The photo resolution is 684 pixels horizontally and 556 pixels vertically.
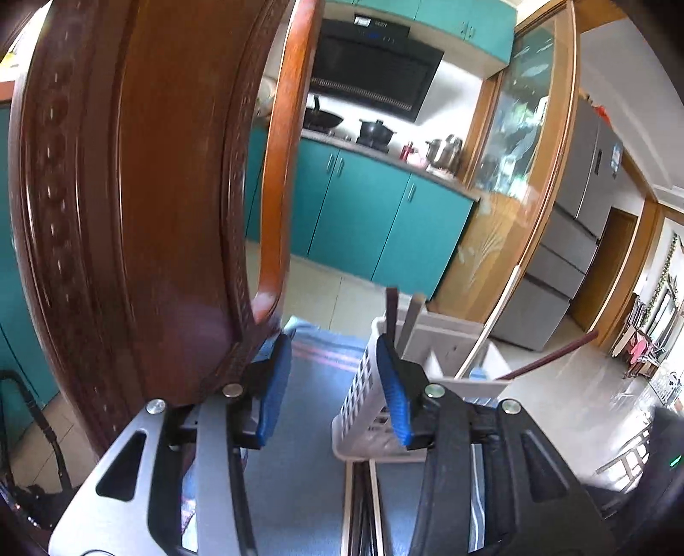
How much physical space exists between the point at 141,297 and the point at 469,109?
90.71 inches

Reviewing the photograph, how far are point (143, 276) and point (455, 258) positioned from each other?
5.463 feet

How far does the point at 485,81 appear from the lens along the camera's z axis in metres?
1.397

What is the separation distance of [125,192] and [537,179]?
1.270 metres

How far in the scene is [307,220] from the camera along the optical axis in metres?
1.578

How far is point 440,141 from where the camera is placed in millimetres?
1588

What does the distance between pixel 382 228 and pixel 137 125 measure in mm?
1515

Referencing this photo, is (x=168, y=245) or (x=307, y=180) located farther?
(x=307, y=180)

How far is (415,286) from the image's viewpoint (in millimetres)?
1654

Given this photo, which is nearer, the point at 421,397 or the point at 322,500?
the point at 421,397

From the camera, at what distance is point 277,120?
248mm

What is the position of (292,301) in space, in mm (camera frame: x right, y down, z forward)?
(-190, 125, 1302)

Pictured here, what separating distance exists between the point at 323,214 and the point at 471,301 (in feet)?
3.187

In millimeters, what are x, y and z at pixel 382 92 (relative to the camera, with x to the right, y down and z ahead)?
(370, -1312, 1524)

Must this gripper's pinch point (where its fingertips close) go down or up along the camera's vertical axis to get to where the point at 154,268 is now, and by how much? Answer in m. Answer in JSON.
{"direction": "up", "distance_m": 0.039}

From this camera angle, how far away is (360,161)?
54.70 inches

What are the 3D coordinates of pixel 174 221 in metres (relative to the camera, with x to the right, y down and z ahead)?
(-0.091, -0.032, 0.132)

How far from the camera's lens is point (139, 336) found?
111mm

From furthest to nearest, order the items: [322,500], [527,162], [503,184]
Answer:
[503,184] > [527,162] > [322,500]

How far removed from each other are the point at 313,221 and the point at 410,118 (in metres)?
1.081

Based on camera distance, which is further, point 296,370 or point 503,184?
point 503,184

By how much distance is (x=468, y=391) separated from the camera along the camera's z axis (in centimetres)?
19.8

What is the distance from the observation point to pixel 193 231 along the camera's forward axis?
15.2 cm

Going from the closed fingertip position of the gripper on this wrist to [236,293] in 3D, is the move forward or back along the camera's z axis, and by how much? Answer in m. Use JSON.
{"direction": "forward", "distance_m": 0.089}

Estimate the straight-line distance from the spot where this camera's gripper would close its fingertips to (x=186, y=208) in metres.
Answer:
0.117

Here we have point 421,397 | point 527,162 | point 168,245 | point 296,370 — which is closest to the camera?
point 421,397

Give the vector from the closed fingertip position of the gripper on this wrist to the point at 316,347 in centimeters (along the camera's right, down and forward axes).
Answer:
(-2.0, 7.3, 25.8)
